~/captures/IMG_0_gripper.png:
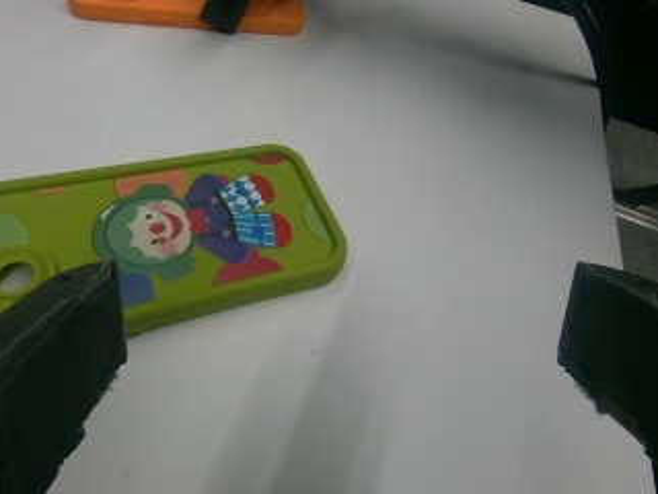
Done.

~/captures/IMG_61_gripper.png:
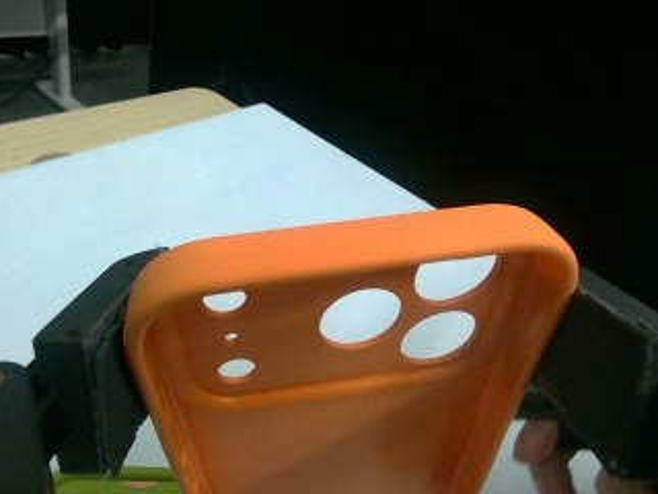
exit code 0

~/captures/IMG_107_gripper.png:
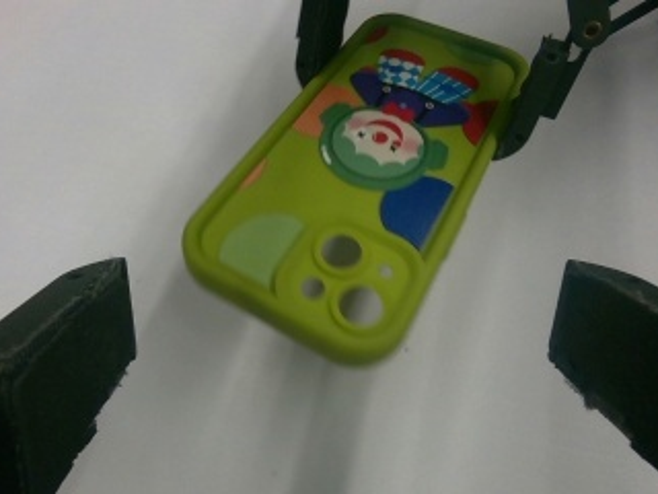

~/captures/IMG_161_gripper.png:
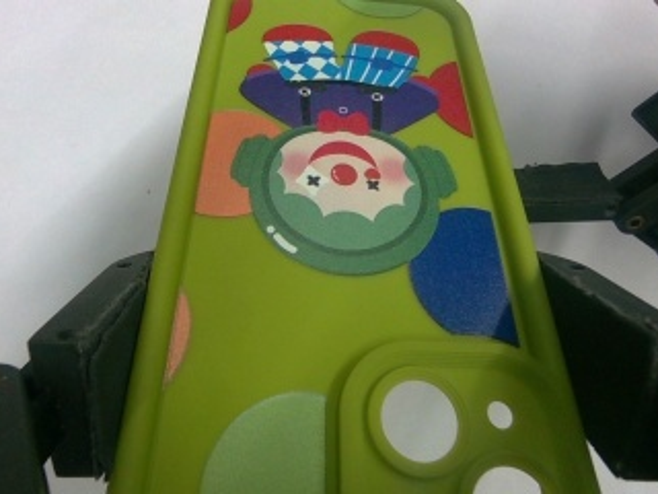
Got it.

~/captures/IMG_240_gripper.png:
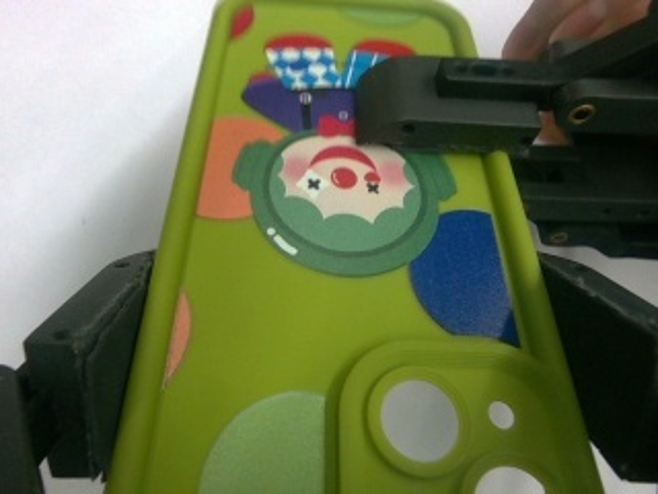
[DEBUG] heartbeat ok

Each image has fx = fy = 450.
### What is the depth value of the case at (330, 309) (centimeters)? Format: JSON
{"estimate_cm": 7.7}

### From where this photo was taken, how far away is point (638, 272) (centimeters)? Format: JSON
{"estimate_cm": 23.8}

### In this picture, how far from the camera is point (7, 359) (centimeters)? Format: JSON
{"estimate_cm": 15.3}

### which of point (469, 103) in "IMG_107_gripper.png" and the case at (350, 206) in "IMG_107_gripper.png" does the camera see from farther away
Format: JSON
{"estimate": "point (469, 103) in \"IMG_107_gripper.png\""}

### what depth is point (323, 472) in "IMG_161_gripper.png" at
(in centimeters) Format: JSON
{"estimate_cm": 6.4}

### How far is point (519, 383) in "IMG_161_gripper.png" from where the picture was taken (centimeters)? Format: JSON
{"estimate_cm": 7.3}

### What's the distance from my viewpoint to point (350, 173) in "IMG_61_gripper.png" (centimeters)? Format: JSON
{"estimate_cm": 46.3}

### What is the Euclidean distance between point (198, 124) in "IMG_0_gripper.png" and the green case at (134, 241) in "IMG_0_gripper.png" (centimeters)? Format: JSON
{"estimate_cm": 9.0}

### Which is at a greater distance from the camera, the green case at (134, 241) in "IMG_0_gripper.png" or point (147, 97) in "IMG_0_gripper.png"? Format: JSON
{"estimate": "point (147, 97) in \"IMG_0_gripper.png\""}

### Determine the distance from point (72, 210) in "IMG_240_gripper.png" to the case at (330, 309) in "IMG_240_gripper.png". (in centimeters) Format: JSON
{"estimate_cm": 15.4}

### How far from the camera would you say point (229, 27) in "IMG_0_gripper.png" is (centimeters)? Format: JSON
{"estimate_cm": 28.3}

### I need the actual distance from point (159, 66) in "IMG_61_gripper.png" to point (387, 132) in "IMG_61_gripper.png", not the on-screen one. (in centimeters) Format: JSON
{"estimate_cm": 83.3}

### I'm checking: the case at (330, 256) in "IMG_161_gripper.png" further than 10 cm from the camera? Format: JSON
{"estimate": false}

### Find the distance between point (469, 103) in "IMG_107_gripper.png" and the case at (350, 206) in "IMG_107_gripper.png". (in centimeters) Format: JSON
{"estimate_cm": 6.8}

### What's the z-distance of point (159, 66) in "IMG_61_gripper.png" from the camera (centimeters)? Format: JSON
{"estimate_cm": 143.6}

